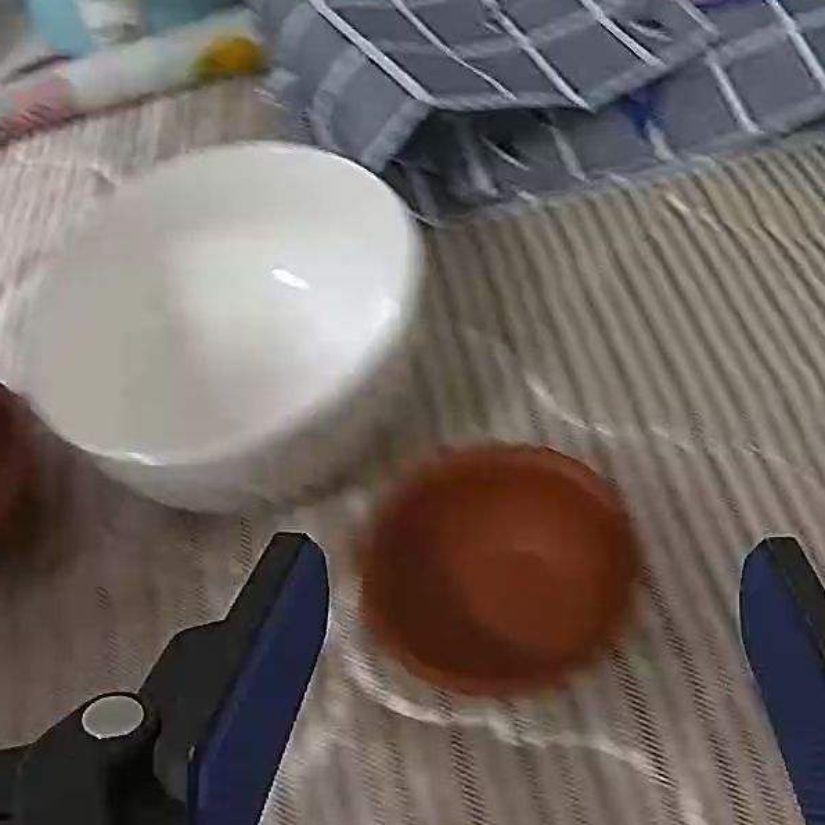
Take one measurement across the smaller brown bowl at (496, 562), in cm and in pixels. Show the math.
True span ≈ 7.0 cm
Opposite edges: (361, 582), (642, 557)
Apparent span = √((642 - 361)² + (582 - 557)²) = 282 px
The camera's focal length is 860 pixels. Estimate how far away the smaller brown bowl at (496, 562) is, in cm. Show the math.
Distance from the camera = focal length × true span / apparent span = 860 × 7.0 / 282 = 21.3 cm
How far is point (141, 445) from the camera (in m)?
0.24
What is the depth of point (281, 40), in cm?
32.8
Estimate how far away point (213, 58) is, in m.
0.38
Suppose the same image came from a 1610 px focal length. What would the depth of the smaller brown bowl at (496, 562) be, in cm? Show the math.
Distance from the camera = focal length × true span / apparent span = 1610 × 7.0 / 282 = 40.0 cm
